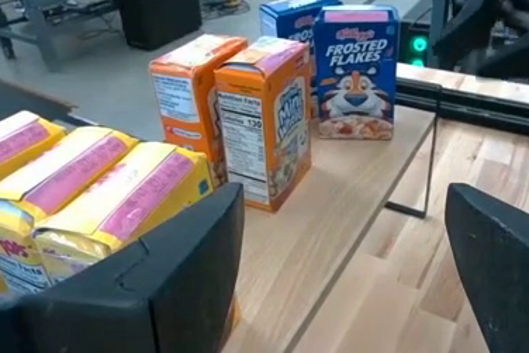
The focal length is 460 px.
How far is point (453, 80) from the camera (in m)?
0.873
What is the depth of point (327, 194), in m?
0.383
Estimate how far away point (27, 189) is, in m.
0.199
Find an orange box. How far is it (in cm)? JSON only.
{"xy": [265, 75], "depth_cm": 30.5}
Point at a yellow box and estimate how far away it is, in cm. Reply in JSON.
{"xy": [158, 180], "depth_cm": 20.6}
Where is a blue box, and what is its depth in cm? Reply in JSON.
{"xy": [358, 28], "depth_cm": 39.5}
